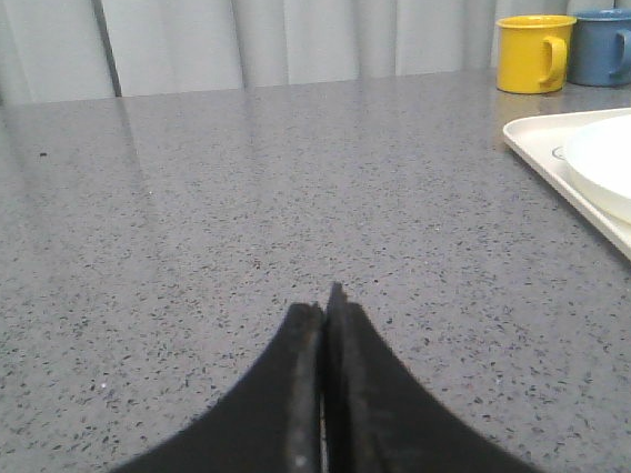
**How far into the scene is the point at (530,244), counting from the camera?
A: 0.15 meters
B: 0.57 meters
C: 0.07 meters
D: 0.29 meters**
D

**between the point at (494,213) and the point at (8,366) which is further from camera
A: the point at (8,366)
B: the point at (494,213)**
B

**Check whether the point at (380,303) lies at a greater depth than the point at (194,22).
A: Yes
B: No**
B

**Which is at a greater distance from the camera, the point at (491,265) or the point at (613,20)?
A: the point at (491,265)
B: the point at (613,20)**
B

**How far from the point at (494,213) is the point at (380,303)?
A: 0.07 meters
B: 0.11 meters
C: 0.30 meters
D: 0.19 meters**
B

